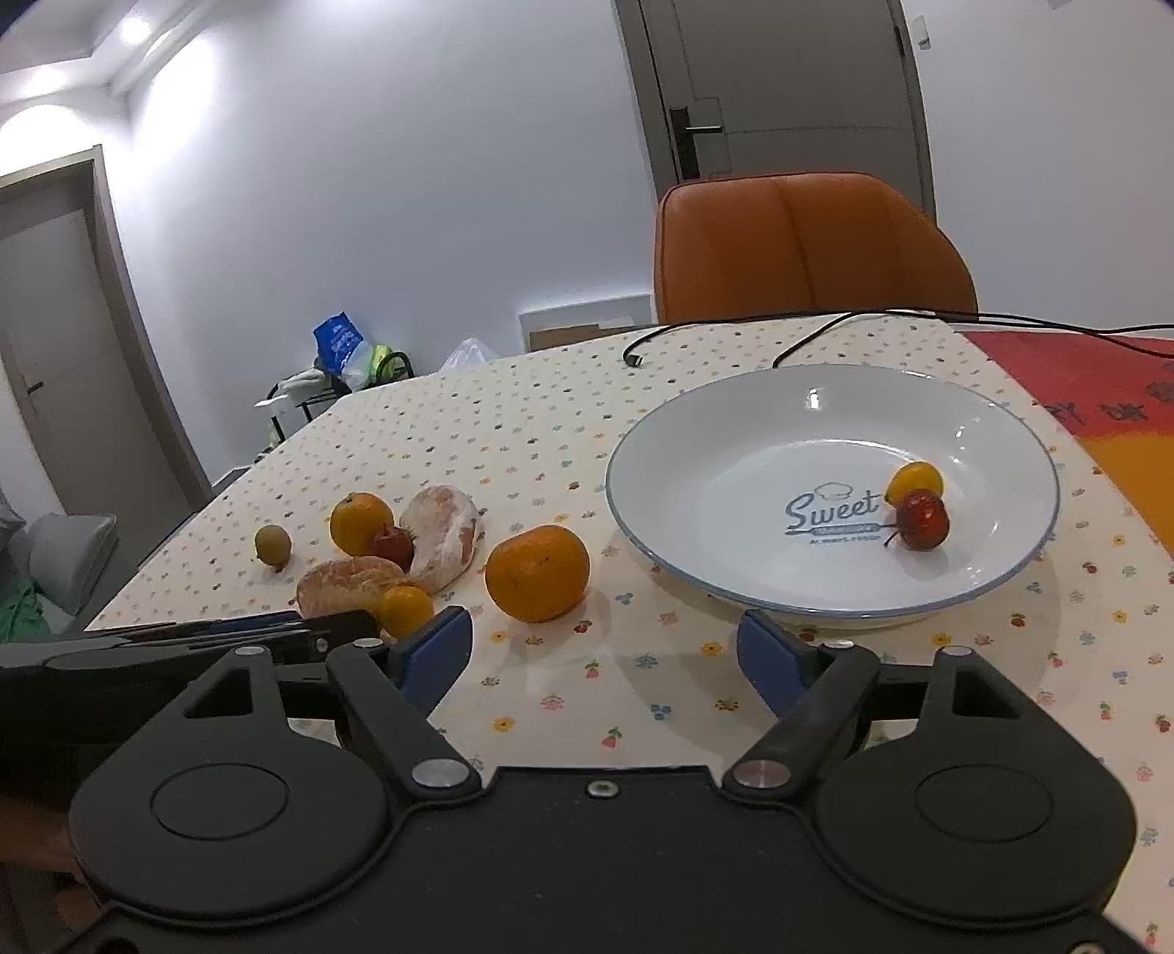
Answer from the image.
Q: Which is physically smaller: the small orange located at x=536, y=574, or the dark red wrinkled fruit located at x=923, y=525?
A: the dark red wrinkled fruit
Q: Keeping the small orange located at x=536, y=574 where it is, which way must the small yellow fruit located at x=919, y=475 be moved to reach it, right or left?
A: left
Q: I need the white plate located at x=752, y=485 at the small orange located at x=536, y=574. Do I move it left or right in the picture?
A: left
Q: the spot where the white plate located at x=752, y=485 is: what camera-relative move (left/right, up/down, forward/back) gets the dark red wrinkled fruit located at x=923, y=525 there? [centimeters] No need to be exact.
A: left 5 cm / up 2 cm / forward 8 cm
